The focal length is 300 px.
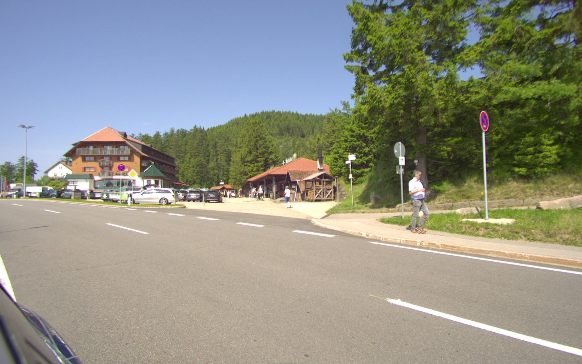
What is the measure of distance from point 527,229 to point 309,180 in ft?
80.5

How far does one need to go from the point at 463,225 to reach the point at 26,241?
12.6 meters

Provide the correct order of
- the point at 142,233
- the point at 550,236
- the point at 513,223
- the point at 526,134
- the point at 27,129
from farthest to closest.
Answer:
the point at 27,129
the point at 526,134
the point at 142,233
the point at 513,223
the point at 550,236

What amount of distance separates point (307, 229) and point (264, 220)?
129 inches

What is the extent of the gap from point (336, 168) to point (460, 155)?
1886 centimetres

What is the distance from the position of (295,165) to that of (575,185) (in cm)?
3168

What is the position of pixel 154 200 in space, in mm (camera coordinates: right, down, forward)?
(-11433, 1674, 26111)

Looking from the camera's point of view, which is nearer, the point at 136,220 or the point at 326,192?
the point at 136,220

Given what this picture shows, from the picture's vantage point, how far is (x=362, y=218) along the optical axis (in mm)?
13797

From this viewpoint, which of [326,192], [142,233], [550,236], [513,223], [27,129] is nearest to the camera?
[550,236]

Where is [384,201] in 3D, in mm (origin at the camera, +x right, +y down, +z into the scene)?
(5697, 1184, 17589)

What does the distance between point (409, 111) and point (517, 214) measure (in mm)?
7257

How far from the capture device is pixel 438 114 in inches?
545

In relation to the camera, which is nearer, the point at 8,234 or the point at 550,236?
the point at 550,236

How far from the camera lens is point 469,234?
28.2ft

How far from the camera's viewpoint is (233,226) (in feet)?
35.2

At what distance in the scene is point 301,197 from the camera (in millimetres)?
35388

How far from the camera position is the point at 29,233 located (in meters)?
10.1

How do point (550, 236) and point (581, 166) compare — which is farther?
point (581, 166)

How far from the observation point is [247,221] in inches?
484

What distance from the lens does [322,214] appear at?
1827 centimetres

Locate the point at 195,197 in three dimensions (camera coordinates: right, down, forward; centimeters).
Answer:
(-1092, 199, 3632)

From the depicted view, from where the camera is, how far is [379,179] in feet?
77.8
